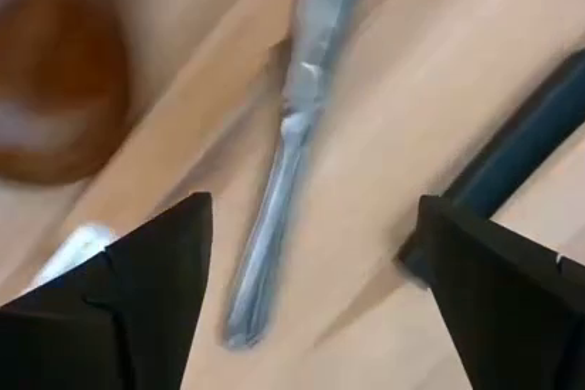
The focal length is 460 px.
Q1. From the camera's view, to which side is the gripper displaced from the brown wooden spoon at x=29, y=92, left or right?
A1. right

Q2. If the silver knife at x=297, y=105 slid into the brown wooden spoon at x=29, y=92, which way would the brown wooden spoon at x=29, y=92 get knocked from the camera's view, left or right?
A2. left

